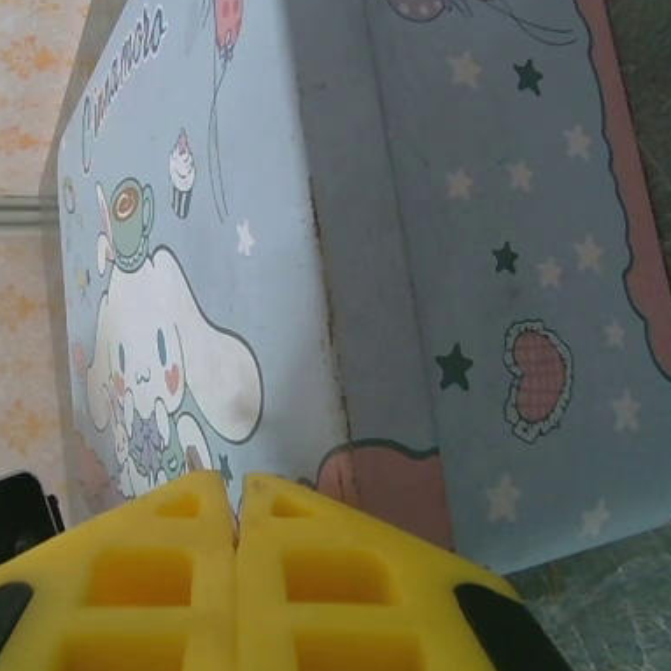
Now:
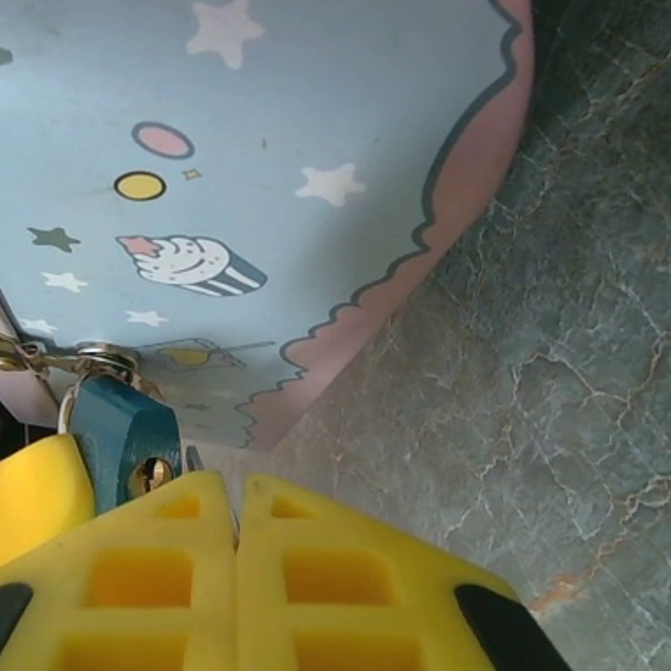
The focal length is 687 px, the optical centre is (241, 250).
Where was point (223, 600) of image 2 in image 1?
on the gripper
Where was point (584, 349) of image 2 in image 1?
out of view
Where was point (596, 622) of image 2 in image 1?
out of view
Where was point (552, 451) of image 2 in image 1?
out of view
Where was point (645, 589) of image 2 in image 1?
out of view
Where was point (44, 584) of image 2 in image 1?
on the gripper
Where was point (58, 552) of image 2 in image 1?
on the gripper
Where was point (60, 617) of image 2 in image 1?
on the gripper
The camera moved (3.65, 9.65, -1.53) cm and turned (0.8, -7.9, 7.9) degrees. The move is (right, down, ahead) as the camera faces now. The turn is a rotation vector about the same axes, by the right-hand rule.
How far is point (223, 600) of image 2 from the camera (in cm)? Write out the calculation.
In image 1: it moves with the camera, so can't triangulate
Depth by eye: about 6.2 cm
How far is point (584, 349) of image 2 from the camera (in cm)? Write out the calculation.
In image 1: out of view, so can't triangulate
Depth by eye: about 14.3 cm
